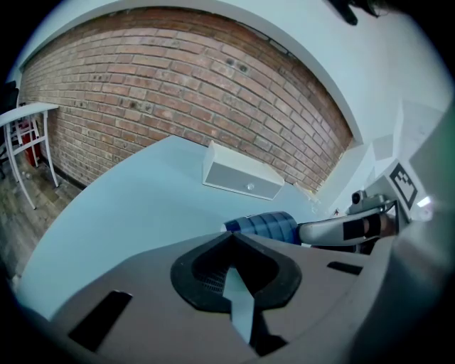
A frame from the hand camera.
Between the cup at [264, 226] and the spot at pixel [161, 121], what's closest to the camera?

The cup at [264, 226]

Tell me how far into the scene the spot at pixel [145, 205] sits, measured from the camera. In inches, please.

Around 5.6 inches

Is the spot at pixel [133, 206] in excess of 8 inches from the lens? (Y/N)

N

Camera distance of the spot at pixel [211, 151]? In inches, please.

Around 10.8 inches

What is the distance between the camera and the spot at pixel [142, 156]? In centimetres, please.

Around 23.3 centimetres

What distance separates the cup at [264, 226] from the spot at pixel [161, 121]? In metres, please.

Around 0.605 metres

